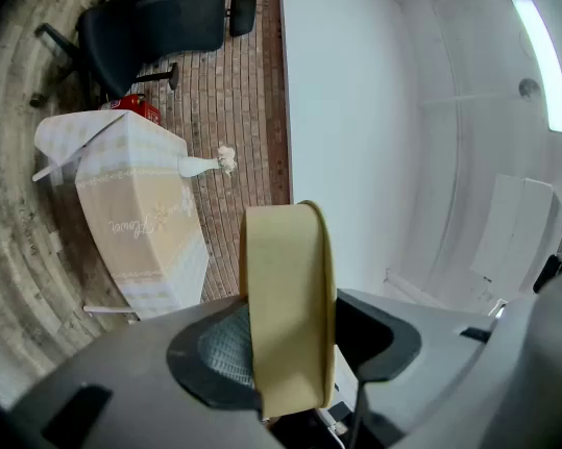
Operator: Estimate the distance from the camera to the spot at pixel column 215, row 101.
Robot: Approximately 35.9 inches.
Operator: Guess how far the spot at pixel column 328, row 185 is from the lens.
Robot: Approximately 48.5 inches.
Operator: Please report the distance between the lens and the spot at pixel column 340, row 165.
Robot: Approximately 47.1 inches.
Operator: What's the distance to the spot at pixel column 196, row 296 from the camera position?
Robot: Approximately 27.6 inches.
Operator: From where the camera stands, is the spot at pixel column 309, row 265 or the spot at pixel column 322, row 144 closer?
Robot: The spot at pixel column 309, row 265.
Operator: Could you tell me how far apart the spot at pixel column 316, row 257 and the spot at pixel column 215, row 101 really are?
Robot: Approximately 51.8 inches.
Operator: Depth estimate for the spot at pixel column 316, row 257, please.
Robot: Approximately 3.8 inches.
